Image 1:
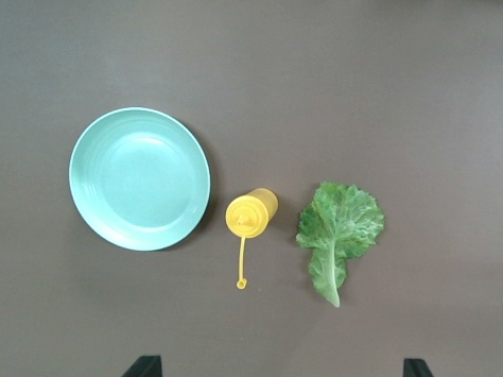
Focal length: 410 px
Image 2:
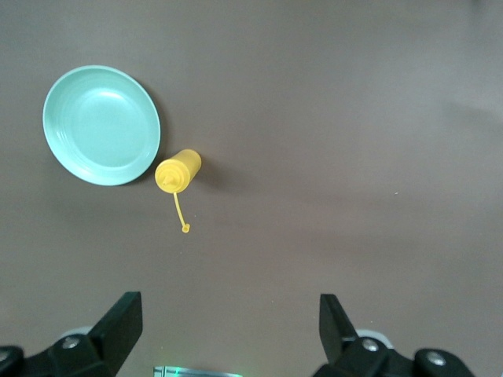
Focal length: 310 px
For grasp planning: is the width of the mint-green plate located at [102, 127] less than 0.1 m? No.
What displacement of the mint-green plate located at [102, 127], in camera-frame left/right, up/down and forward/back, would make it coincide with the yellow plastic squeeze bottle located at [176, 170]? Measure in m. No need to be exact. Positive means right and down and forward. 0.17, 0.09, -0.13
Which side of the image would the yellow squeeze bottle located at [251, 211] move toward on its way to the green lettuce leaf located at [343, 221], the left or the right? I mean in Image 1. right
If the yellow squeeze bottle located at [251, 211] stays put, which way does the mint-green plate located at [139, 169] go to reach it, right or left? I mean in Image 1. right
